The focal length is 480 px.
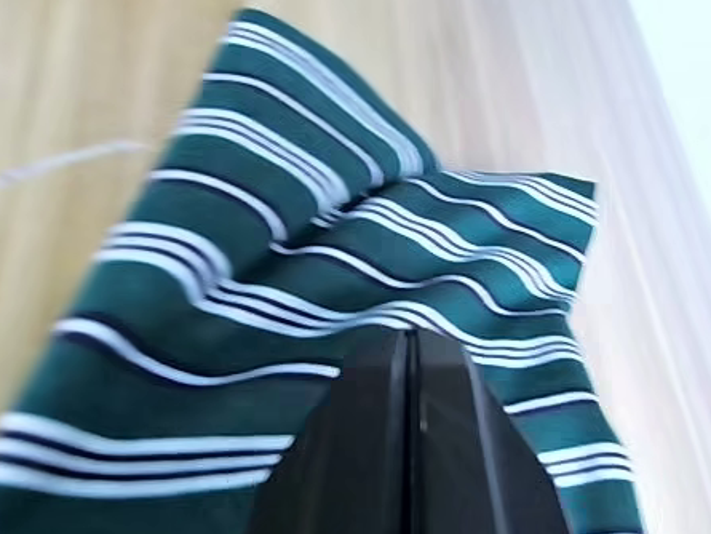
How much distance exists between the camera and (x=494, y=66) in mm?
317

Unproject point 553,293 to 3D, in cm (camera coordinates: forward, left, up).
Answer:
(23.7, -9.7, -1.3)

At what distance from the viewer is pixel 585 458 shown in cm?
19.2

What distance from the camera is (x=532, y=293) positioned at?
8.74 inches

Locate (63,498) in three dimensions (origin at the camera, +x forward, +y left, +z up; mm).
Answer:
(114, 70, -56)

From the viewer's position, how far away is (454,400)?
0.222ft

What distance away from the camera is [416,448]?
0.204ft

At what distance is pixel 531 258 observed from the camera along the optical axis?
237 millimetres

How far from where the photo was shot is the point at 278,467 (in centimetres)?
6.4

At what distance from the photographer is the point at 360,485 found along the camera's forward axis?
2.29 inches

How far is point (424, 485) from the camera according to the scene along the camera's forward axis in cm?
5.8
